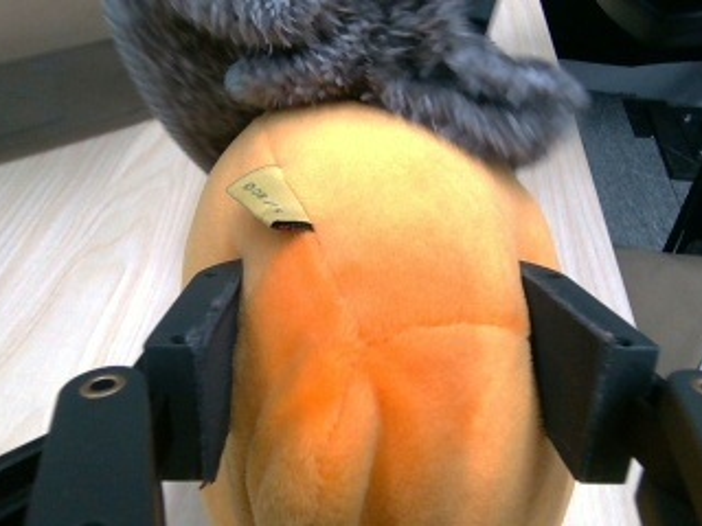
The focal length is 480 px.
1. What's the as-the-crow-flies distance from the grey cloth at (352, 53) to the small tan label at (268, 198)? I need it in mm.
43 millimeters.
2. How far apart, point to point, are pixel (595, 351) and pixel (303, 430)? I need it in mm.
46 millimeters.
3. Depth check: which is nearer the camera, the grey cloth at (352, 53) or pixel (279, 340)?
Pixel (279, 340).
